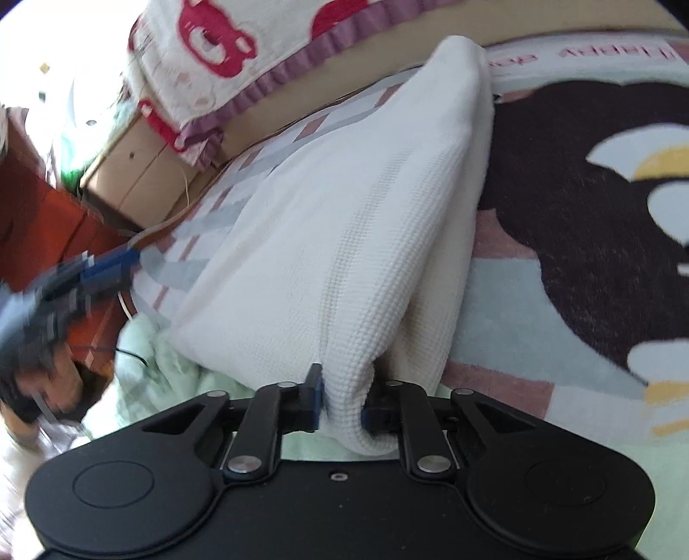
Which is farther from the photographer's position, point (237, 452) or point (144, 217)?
point (144, 217)

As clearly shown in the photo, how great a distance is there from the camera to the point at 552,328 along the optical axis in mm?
124

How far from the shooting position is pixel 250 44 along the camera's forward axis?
46.0 centimetres

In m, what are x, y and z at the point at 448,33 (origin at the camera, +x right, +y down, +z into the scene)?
(0.147, -0.372, 0.319)

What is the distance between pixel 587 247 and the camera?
129 millimetres

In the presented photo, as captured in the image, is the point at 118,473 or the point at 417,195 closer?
the point at 118,473

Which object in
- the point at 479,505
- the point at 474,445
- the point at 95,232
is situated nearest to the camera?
the point at 479,505

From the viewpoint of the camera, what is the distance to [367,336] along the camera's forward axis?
4.20 inches

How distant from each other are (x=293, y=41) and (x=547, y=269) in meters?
0.56

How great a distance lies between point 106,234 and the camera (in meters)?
0.63

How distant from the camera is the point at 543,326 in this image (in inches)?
5.02

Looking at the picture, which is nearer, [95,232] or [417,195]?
[417,195]

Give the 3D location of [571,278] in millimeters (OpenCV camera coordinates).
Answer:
(112, -9, 128)

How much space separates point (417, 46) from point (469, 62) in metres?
0.24

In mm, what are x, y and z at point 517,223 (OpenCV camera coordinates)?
(102, -43, 165)

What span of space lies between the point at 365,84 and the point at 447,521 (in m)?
0.60

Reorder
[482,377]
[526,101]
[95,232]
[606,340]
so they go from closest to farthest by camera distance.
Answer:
[606,340]
[482,377]
[526,101]
[95,232]

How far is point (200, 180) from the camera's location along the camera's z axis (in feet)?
3.08

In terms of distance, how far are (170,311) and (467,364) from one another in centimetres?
49.5

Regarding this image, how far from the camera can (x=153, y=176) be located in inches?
33.41

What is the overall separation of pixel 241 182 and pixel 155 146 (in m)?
0.50

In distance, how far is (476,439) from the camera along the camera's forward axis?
65 mm

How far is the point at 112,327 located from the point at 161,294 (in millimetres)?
247
